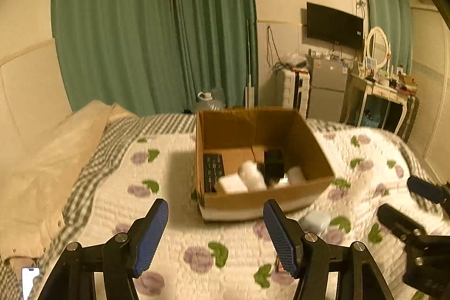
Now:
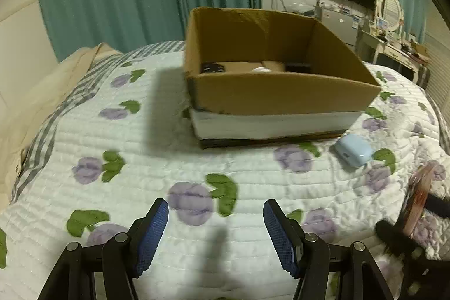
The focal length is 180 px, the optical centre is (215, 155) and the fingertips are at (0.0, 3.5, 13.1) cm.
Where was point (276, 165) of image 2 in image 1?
[254, 236]
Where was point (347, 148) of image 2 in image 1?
[308, 220]
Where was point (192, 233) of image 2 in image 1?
[199, 277]
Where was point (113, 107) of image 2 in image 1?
[137, 184]
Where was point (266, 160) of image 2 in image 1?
[247, 233]
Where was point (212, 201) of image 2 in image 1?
[212, 258]
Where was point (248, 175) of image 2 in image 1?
[235, 243]
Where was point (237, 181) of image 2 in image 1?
[228, 246]
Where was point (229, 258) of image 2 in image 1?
[222, 292]
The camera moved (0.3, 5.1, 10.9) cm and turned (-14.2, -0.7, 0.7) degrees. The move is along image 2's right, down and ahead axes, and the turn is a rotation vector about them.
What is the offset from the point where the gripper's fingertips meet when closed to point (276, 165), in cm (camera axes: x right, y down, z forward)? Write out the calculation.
Same point in image 1: (254, 236)
Lens distortion: too large to triangulate
Depth by eye ~ 19.0 cm
Right of the camera ~ 6.8 cm
Down from the camera ~ 1.1 cm
Offset = (right, down, depth) - fingertips = (6.8, 1.1, 19.0) - (0.0, 3.5, 13.1) = (6.8, -2.4, 5.9) cm
Would closing now pinch that exact spot? no
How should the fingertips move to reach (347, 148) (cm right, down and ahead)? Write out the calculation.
Same point in image 1: (308, 220)
Lens distortion: too large to triangulate
Depth by eye ~ 17.3 cm
Right of the camera ~ 15.9 cm
Down from the camera ~ -0.9 cm
Offset = (right, down, depth) - fingertips = (15.9, -0.9, 17.3) - (0.0, 3.5, 13.1) = (15.9, -4.4, 4.2) cm
Would closing now pinch that exact spot? no
